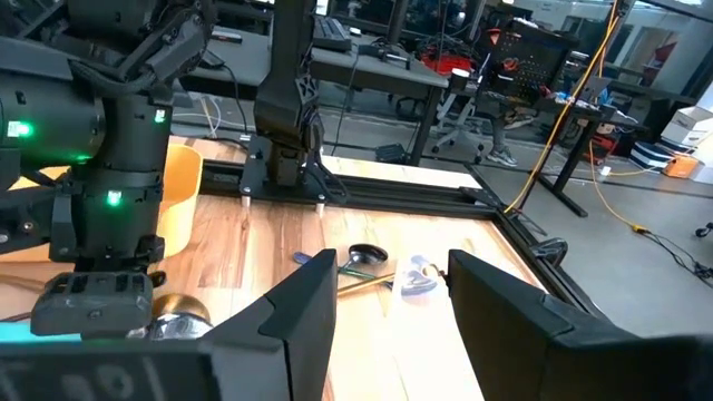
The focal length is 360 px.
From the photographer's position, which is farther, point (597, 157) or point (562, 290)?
point (597, 157)

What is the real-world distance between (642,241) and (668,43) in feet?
9.953

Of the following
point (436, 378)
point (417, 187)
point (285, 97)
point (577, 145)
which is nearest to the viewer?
point (436, 378)

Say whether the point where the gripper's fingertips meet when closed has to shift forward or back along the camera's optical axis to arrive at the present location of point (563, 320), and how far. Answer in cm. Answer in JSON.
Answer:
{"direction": "back", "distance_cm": 4.6}

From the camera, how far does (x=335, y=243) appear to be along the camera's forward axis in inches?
19.11

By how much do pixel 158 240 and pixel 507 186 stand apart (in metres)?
2.907

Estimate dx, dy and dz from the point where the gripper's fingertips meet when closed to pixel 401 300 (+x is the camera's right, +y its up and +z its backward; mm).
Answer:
(34, -98, -312)

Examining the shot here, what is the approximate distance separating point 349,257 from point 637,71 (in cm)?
543.4

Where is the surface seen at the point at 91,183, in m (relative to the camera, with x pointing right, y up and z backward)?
(-0.178, 0.011, -0.235)

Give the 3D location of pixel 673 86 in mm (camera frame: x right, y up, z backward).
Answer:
(3781, 1387, -4375)

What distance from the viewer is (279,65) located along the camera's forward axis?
43.7 centimetres

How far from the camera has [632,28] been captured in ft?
13.801

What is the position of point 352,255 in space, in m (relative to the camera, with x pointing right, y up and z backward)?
(-0.014, -0.072, -0.466)

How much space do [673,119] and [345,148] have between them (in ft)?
13.754

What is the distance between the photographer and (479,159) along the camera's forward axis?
3147 millimetres

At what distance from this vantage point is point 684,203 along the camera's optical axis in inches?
143.23

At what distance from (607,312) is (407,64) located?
174.8cm

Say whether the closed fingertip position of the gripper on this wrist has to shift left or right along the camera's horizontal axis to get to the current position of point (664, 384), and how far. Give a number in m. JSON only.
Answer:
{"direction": "right", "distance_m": 0.022}

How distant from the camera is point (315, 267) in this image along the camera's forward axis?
0.090m

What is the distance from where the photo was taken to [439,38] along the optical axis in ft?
8.027

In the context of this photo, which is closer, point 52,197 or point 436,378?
point 52,197

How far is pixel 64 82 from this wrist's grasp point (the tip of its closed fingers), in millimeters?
210

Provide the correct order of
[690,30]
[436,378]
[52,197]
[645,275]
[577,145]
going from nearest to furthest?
[52,197], [436,378], [645,275], [577,145], [690,30]

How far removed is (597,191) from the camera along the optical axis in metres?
3.379

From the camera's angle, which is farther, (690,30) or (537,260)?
(690,30)

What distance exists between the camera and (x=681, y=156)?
417.4 cm

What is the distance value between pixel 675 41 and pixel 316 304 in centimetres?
582.9
